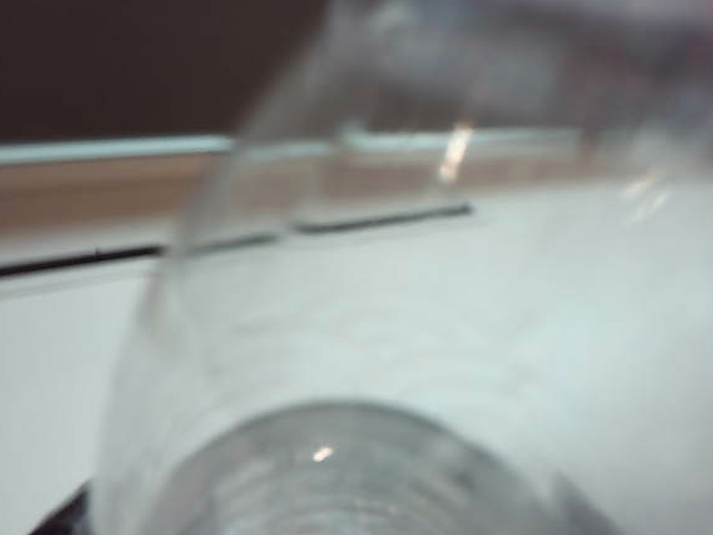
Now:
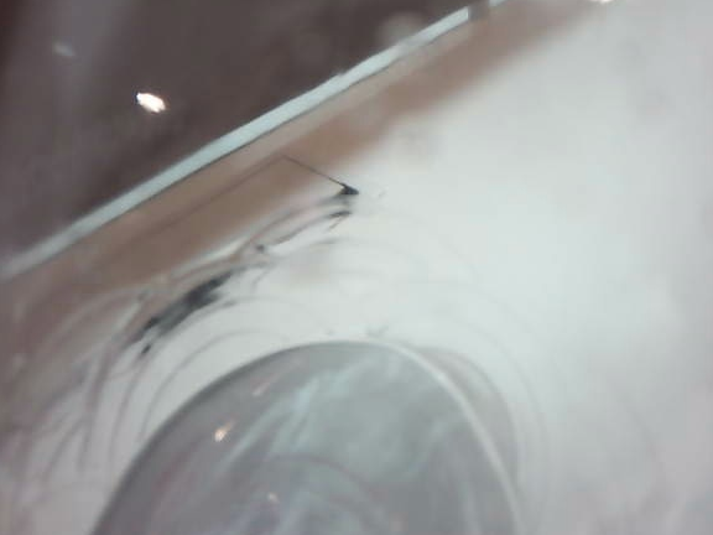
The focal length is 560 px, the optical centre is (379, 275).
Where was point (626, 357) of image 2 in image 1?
[677, 393]
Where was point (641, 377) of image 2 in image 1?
[686, 409]
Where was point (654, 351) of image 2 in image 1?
[699, 397]
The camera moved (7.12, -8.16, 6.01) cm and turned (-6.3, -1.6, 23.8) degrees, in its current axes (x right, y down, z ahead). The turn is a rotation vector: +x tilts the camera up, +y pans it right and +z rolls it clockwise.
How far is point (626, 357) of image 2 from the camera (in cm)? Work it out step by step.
In image 1: (677, 393)
Lens distortion: small
With the camera's turn undone = (677, 393) rotated by (6.3, 1.6, -23.8) degrees = (706, 199)
Disparity in y = 199 - 357 = -158 px
Pixels from centre = 199 - 275 = -76 px
Depth = (focal length · move down - pixels from centre · move ahead) / disparity = (560 · (-8.16) - (-76) · 6.01) / (-158) = (-4569.6 - (-456.76)) / (-158) = -4112.84 / (-158) = 26.0 cm
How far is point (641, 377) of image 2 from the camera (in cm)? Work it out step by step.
In image 1: (686, 409)
Lens distortion: small
With the camera's turn undone = (686, 409) rotated by (6.3, 1.6, -23.8) degrees = (720, 210)
Disparity in y = 210 - 377 = -167 px
Pixels from centre = 210 - 275 = -65 px
Depth = (focal length · move down - pixels from centre · move ahead) / disparity = (560 · (-8.16) - (-65) · 6.01) / (-167) = (-4569.6 - (-390.65)) / (-167) = -4178.95 / (-167) = 25.0 cm
